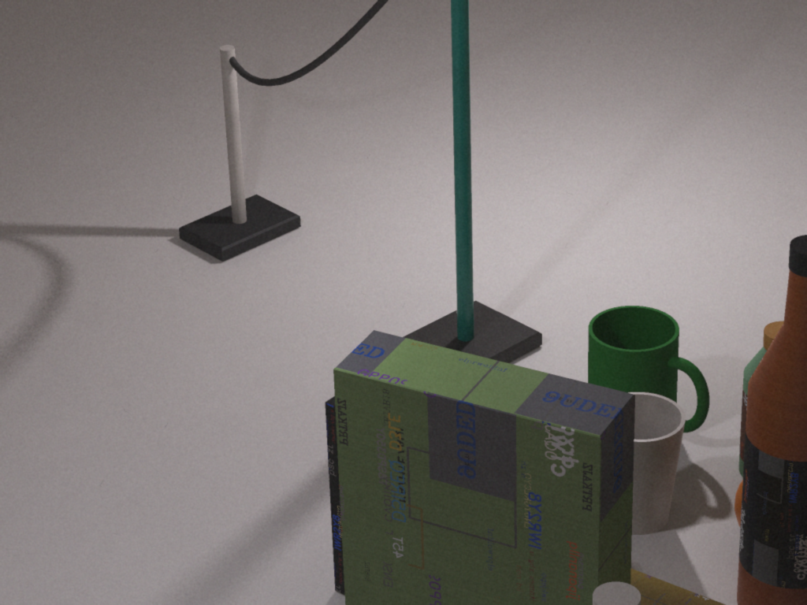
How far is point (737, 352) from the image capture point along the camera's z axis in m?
2.045

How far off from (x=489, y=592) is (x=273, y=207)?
80.5 centimetres

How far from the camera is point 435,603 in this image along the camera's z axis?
5.153ft

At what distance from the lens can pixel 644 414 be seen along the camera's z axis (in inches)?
71.80

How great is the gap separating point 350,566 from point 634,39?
1.181 m

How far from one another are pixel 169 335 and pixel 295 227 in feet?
0.724

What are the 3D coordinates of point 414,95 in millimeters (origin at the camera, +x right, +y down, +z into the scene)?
(11, -222, 2521)

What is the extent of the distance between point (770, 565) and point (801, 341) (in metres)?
0.179

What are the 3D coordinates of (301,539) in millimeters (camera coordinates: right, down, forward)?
(-79, 184, 1824)

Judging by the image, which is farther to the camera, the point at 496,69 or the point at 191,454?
the point at 496,69

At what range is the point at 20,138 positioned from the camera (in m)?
2.458

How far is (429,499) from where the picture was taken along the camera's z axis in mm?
1529

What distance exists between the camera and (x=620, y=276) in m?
2.168

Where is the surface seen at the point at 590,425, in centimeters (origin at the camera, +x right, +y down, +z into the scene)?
(11.6, 7.6, 144.9)

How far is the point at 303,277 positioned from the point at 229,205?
0.466ft

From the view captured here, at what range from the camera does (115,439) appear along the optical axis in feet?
6.412

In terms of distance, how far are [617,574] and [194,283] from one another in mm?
760

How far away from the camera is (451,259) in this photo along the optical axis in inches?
86.80

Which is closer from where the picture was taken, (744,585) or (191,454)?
(744,585)

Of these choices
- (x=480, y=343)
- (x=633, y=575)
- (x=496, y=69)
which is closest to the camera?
(x=633, y=575)

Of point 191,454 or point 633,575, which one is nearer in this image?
point 633,575

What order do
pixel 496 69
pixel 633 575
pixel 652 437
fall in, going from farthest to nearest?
pixel 496 69 > pixel 652 437 > pixel 633 575

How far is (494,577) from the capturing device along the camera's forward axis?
153.4cm
